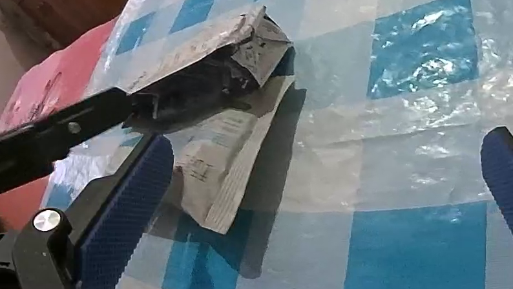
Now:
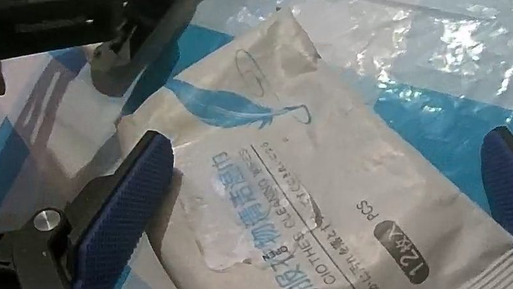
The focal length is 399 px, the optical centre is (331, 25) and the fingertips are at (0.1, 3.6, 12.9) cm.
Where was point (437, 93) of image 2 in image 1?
[400, 210]
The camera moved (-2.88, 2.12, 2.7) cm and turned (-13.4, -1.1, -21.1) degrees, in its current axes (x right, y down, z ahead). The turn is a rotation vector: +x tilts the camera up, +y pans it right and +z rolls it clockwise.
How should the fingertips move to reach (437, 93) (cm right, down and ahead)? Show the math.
In image 1: (400, 210)
Lens distortion: large, but it mostly cancels out here
Without the rotation = (400, 210) rotated by (13.4, 1.1, 21.1) degrees = (352, 120)
Disparity in x = 352 - 437 = -85 px
Pixels from centre = 352 - 331 = 21 px
Depth = (focal length × move right - pixels from centre × move ahead) / disparity = (399 × (-2.88) - 21 × 2.7) / (-85) = (-1149.12 - 56.7) / (-85) = -1205.82 / (-85) = 14.2 cm
Right of the camera ≈ 3.9 cm
Down from the camera ≈ 2.5 cm
Offset = (right, down, depth) - fingertips = (3.9, 2.5, 14.2) - (0.1, 3.6, 12.9) = (3.8, -1.1, 1.3) cm
Would closing now pinch that exact spot? no
